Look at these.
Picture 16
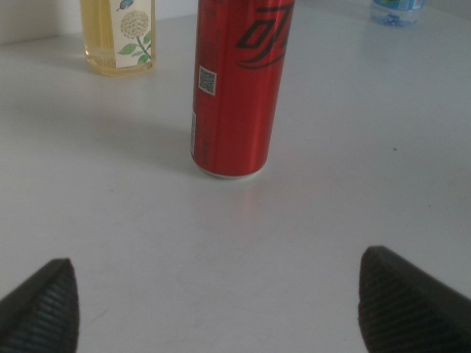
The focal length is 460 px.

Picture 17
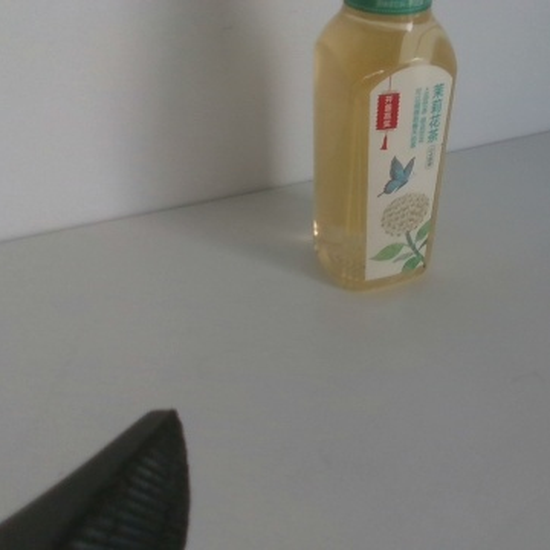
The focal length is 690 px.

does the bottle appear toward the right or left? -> right
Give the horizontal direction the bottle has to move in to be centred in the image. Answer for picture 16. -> right
